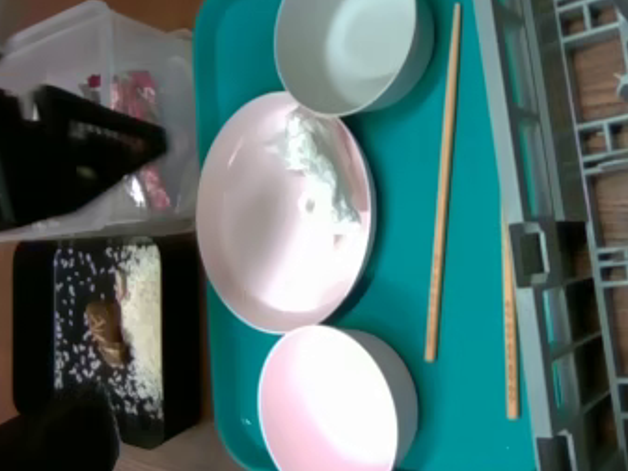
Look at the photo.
Do we move right or left to line up with the chopstick at x=455, y=28? Tell me briefly. Answer: Confirmed: right.
The bowl at x=353, y=19: left or right of the hand? Answer in a sentence. Answer: That's left.
Based on the wrist camera, what up or down move of the end effector aligns it with the chopstick at x=455, y=28? Tell me briefly. Answer: Roughly 0.6 cm up.
In the gripper's own frame, where vertically is the bowl at x=353, y=19 compared with the gripper's line of pointing? Tell me briefly. Answer: Estimate: 0.5 cm up.
How far does the arm still need to advance before the fingertips are even with the chopstick at x=455, y=28? Tell me briefly. Answer: 34.3 cm more.
How much more forward travel do the fingers need to be level with the bowl at x=353, y=19? Tell me briefly. Answer: Around 38.9 cm forward.
